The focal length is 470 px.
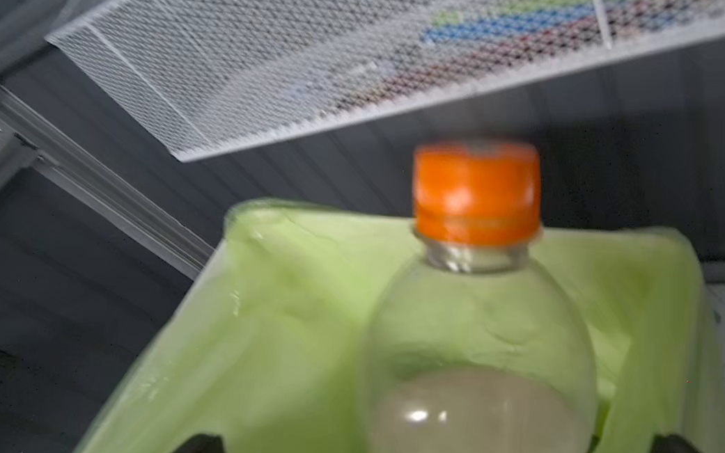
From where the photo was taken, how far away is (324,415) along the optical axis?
389 millimetres

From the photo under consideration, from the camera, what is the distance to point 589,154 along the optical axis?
1.305 ft

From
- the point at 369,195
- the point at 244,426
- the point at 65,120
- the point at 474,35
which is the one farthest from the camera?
the point at 65,120

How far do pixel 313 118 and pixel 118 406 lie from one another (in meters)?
0.187

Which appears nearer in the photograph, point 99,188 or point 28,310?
point 28,310

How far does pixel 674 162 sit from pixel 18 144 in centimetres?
78.0

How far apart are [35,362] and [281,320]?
0.527 metres

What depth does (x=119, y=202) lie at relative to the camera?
783 mm

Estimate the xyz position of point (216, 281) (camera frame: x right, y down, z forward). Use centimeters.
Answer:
(-8.9, 3.1, 32.0)

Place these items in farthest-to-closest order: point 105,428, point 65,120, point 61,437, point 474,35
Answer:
point 61,437 → point 65,120 → point 105,428 → point 474,35

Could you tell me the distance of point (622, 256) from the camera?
0.167 meters

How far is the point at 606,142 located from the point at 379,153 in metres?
0.230

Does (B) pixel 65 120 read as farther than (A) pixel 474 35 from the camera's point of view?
Yes

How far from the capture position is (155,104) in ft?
1.089

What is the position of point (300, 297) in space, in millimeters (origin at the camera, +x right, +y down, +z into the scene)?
(-42, 47, 356)

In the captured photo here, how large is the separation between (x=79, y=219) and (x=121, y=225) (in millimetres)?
55

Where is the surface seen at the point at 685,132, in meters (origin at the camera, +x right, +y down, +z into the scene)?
(0.263, -0.071, 0.340)

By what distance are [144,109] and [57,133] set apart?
1.475 ft

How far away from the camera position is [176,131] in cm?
35.3

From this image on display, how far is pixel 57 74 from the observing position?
1.951 feet

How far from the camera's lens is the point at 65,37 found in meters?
0.307

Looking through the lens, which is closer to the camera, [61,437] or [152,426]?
[152,426]

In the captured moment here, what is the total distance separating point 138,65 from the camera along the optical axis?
11.91 inches
